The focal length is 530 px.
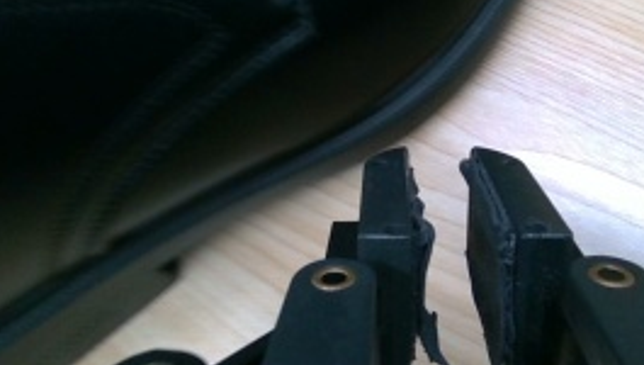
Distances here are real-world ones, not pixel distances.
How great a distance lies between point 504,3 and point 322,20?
0.069 m

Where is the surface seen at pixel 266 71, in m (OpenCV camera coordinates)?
(-0.014, -0.028, 0.134)

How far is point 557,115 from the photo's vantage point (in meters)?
0.153

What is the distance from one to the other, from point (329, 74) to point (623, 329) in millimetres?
103

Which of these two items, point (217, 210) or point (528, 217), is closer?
point (528, 217)

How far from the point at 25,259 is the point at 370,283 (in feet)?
0.320

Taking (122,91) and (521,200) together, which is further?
(122,91)

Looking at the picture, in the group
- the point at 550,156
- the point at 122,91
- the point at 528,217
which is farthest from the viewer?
the point at 550,156

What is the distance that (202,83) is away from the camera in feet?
0.424

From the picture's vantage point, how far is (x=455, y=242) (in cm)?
15.9

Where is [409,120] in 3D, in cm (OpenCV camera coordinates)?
(2.8, -2.0, 16.6)

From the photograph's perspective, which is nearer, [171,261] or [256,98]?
[256,98]

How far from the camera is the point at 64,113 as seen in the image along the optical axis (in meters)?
0.119

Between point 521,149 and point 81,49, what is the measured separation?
11.9 cm

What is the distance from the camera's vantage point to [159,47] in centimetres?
12.2

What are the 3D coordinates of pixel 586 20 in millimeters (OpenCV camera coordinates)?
(86, -53, 159)

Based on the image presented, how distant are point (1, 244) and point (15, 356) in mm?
48

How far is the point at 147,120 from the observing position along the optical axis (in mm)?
128

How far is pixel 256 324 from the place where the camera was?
0.170 meters

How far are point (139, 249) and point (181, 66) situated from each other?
0.056m

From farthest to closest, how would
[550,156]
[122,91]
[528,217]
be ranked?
[550,156] → [122,91] → [528,217]

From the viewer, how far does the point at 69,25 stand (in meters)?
0.112

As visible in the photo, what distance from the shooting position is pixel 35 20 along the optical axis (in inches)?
4.28
